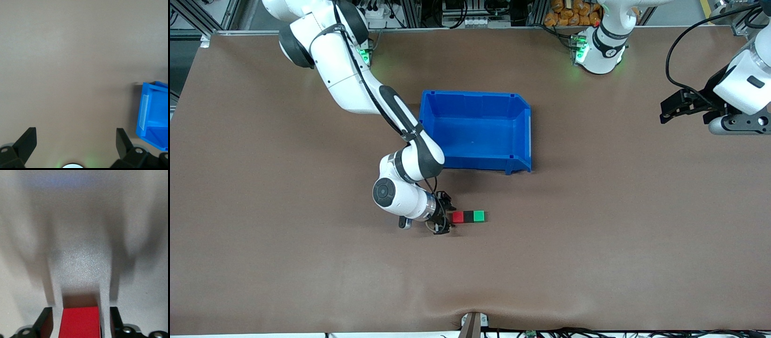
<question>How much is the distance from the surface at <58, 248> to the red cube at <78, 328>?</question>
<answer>~70 millimetres</answer>
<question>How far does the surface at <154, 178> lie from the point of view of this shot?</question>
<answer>~106 millimetres</answer>
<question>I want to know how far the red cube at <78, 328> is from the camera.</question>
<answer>~143 millimetres</answer>
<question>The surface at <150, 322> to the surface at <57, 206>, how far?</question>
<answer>~150 millimetres</answer>
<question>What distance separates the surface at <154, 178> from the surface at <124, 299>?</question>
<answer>~108 millimetres</answer>
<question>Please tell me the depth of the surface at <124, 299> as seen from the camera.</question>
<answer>~160 millimetres</answer>
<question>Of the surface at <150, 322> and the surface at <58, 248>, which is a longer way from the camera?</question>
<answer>the surface at <150, 322></answer>
